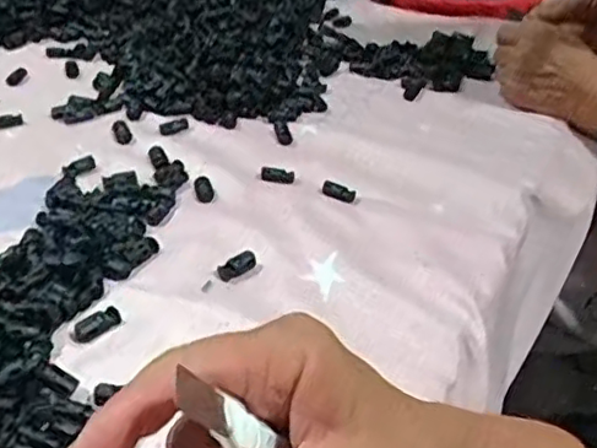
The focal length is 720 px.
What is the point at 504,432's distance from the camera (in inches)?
10.87

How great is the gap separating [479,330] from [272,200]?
19.5 centimetres

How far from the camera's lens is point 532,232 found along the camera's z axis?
1.810 ft

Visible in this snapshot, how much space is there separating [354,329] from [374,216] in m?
0.117

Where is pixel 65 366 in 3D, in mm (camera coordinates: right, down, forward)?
(-134, 82, 428)

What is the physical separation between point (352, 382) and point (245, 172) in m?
0.374

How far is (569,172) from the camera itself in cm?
62.2

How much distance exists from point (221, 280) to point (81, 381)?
11.1 cm

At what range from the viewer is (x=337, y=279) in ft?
1.600

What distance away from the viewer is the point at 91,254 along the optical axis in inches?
19.44

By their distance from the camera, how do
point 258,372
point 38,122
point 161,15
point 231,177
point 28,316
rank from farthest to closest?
point 161,15, point 38,122, point 231,177, point 28,316, point 258,372

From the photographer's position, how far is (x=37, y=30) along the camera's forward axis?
0.814 meters

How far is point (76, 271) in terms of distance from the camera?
1.577 feet

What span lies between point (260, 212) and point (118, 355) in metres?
0.162

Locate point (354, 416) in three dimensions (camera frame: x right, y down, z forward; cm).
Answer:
(1.8, 6.2, 23.3)

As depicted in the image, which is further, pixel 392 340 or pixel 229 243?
pixel 229 243

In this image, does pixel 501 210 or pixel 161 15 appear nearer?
pixel 501 210

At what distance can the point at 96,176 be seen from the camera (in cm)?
58.7

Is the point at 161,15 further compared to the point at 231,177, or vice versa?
the point at 161,15

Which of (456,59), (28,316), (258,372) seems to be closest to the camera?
(258,372)

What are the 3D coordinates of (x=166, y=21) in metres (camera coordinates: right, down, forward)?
(-0.147, -0.225, 0.804)

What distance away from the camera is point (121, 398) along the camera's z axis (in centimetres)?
22.4

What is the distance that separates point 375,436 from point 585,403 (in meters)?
0.538
